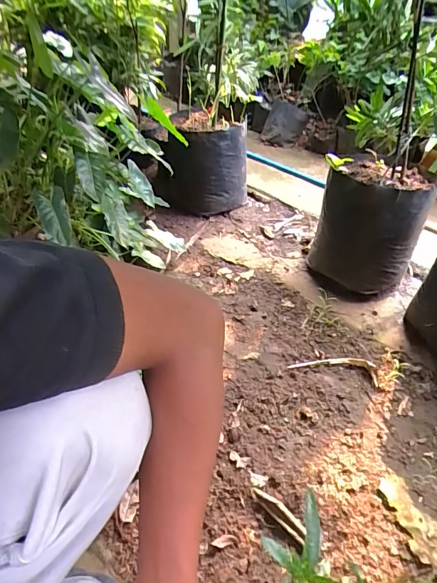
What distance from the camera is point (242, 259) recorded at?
1.17 metres

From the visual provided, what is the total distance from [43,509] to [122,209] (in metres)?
0.64

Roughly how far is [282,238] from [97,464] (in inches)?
42.11

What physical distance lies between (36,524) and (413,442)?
0.71 metres

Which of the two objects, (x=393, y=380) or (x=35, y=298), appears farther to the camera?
(x=393, y=380)

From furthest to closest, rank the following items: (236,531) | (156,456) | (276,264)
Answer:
(276,264) > (236,531) > (156,456)

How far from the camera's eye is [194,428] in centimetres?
31.0

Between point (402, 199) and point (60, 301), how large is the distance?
0.84m

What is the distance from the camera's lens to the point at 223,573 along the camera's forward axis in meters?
0.59

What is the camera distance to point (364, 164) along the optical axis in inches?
40.85

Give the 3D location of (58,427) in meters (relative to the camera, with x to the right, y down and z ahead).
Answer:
(-0.091, 0.078, 0.230)

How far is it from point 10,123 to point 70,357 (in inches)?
20.14

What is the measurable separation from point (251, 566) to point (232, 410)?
26.3 centimetres

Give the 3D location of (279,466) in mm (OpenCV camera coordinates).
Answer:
(109, 312, 721)

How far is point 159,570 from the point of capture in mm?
306

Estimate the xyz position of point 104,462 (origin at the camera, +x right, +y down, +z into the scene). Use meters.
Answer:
(-0.074, 0.110, 0.260)

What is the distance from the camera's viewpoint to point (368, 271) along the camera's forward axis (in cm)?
100.8

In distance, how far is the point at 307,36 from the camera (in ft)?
6.77

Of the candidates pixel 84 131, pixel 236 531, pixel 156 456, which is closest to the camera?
pixel 156 456

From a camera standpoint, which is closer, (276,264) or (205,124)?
(276,264)

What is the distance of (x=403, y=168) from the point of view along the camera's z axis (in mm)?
968

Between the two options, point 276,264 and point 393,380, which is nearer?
point 393,380

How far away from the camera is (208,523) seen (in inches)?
25.62
